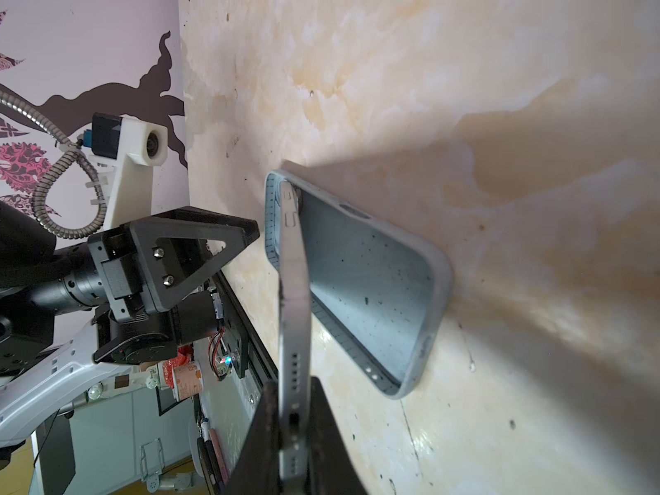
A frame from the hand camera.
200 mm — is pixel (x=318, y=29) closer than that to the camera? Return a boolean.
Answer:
true
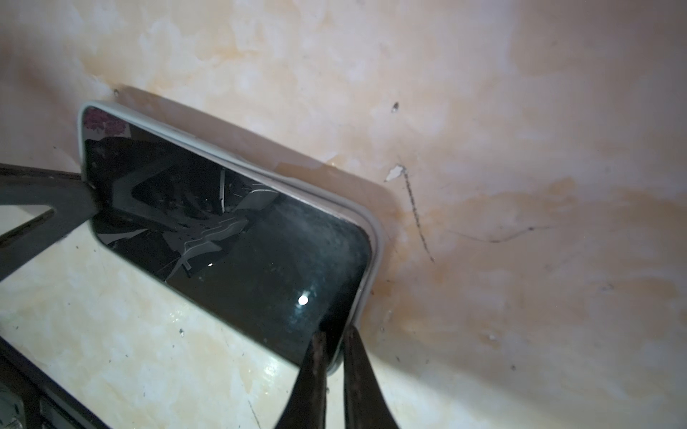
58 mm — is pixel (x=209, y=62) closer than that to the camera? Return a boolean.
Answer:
false
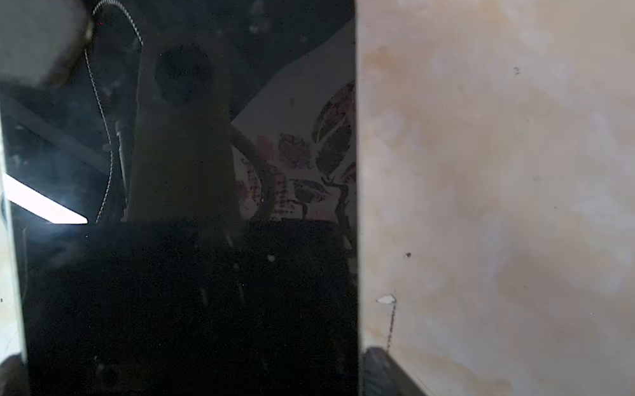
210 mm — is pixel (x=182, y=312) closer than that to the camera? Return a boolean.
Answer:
true
